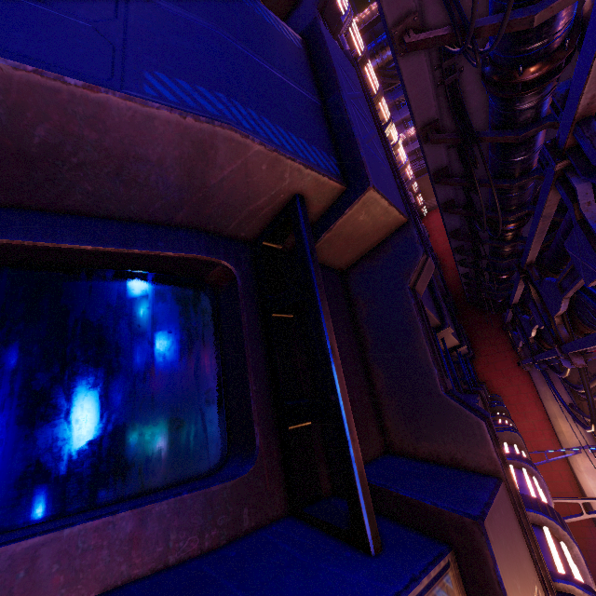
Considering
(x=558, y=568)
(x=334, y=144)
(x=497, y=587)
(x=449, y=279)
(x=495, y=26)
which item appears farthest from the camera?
(x=449, y=279)

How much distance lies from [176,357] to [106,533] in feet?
2.31

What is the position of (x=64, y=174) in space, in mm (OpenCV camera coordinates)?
(-925, -489, 1182)

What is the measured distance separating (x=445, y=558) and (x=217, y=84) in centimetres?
206

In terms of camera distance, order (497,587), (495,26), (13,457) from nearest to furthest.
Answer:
(497,587) < (13,457) < (495,26)

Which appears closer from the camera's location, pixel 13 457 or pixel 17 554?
pixel 17 554

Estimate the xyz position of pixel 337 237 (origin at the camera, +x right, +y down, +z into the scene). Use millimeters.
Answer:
(244, -370, 1834)

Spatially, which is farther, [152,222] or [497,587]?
[152,222]

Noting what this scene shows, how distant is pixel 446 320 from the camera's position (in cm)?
620

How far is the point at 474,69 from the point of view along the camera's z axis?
188 inches

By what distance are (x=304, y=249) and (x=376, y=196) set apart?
1.77 ft

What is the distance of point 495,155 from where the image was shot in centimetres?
574

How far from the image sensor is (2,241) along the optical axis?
1.17m

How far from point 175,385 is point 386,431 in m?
1.25

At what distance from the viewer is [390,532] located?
1.19 metres

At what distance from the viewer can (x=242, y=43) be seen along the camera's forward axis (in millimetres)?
1545

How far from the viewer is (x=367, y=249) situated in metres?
2.06

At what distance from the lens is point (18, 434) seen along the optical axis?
3.66 ft

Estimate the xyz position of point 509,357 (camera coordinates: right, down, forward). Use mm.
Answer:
(12775, 3566, 17969)

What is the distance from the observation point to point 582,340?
5.32 metres

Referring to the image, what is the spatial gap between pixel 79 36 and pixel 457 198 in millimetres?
8925

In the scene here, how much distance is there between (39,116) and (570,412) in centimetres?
1410
